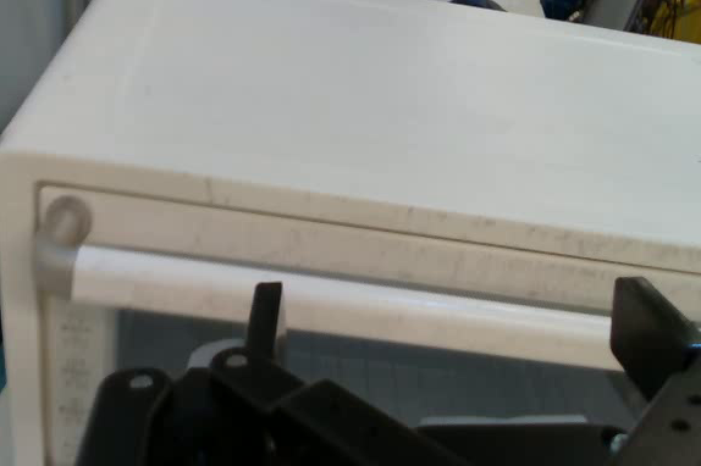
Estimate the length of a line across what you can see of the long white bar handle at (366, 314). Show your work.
True span: about 27.1 cm
Opposite edges: (36, 241), (611, 369)
Span in pixels = sqrt((611 - 36)^2 + (369 - 241)^2) = 589 px
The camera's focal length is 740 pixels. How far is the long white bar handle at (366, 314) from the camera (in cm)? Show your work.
Depth = focal length * true span / span in pixels = 740 * 27.1 / 589 = 34.0 cm
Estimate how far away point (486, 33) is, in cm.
59.7
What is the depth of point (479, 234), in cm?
37.4
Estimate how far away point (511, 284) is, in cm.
38.7
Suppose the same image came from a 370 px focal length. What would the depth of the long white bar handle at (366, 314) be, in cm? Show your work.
Depth = focal length * true span / span in pixels = 370 * 27.1 / 589 = 17.0 cm
